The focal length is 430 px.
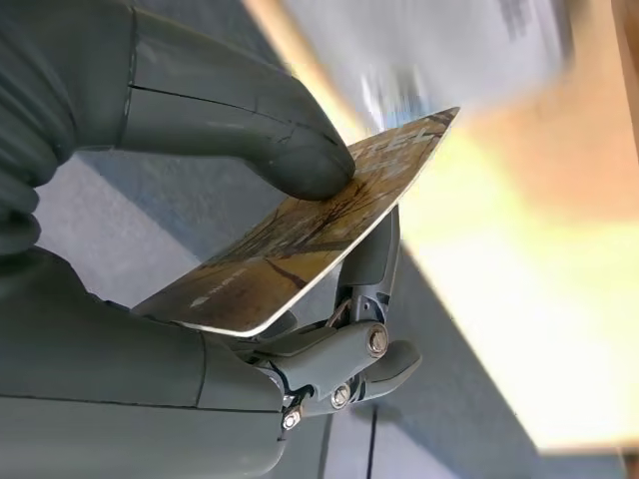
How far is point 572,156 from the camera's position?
8.34 inches

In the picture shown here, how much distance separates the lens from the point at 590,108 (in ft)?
0.64

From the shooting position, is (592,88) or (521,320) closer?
(592,88)

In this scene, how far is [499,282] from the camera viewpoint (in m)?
0.29

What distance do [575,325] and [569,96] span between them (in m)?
0.19

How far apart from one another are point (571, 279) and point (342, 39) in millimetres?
215

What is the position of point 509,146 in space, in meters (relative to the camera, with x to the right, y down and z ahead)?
(0.096, -0.047, 0.214)

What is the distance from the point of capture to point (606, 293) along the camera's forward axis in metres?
0.28

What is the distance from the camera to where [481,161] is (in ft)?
0.73

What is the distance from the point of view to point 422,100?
0.17 meters

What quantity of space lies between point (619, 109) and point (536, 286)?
13.1cm

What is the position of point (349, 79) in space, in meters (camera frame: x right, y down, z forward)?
(0.012, -0.065, 0.174)

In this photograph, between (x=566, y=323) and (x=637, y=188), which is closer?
(x=637, y=188)

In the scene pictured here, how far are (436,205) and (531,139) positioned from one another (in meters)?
0.06

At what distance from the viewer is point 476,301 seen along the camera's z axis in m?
0.31

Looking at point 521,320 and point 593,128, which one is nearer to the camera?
point 593,128

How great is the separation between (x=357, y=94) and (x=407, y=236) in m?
0.12

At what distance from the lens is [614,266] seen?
0.26m

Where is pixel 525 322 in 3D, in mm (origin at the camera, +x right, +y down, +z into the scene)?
(154, 62, 316)

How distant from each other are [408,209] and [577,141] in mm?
93

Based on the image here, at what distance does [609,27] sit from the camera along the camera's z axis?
0.558 ft
